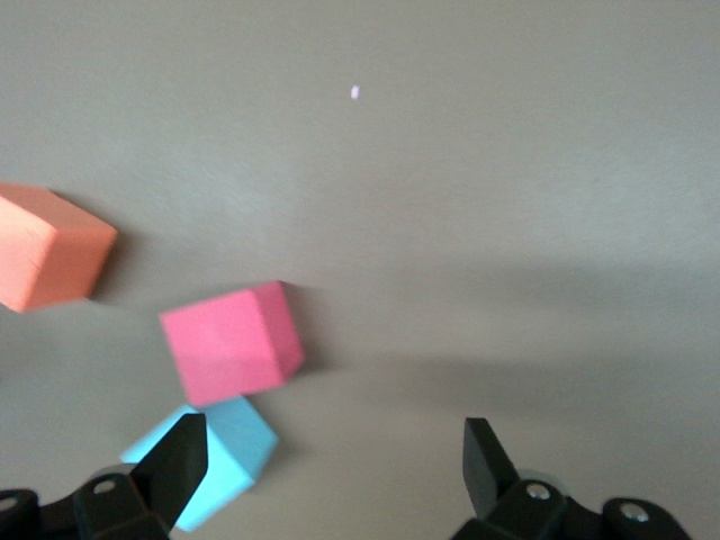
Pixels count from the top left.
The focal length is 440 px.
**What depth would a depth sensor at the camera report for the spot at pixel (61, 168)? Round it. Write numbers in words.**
Twelve inches

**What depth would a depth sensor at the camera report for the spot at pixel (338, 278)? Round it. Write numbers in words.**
Twelve inches

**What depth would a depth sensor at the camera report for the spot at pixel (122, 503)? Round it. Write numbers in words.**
Four inches

